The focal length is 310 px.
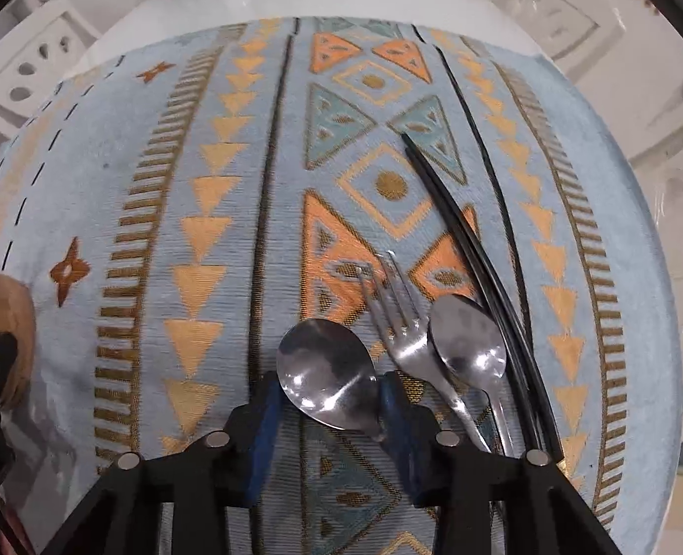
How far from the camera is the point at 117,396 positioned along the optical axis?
0.363 feet

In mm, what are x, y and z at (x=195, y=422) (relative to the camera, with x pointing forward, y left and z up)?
(111, 63, -62)

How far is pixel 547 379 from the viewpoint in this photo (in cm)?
12.4

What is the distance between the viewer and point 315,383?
108 mm

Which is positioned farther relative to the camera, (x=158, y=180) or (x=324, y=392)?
(x=158, y=180)

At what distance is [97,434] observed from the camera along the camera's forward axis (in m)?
0.102

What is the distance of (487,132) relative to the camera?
0.180m

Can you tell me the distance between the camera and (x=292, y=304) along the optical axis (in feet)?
0.434

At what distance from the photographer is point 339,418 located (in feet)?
0.343

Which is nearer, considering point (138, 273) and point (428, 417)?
point (428, 417)

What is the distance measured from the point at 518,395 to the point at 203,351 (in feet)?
0.485

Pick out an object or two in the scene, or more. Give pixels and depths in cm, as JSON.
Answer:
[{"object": "large spoon", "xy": [324, 374], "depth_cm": 10.9}, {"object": "smaller spoon", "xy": [468, 339], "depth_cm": 12.9}, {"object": "fork", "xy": [398, 319], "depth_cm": 13.3}, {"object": "patterned cloth", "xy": [205, 161], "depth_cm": 15.8}]

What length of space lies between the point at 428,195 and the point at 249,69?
17.3 cm

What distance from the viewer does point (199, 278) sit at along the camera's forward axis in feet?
0.438

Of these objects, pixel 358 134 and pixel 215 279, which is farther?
pixel 358 134

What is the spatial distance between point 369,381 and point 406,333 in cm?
3.0

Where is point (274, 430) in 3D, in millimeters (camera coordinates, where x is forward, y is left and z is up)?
(88, 21, -49)

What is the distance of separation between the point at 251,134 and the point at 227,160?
2.4 centimetres
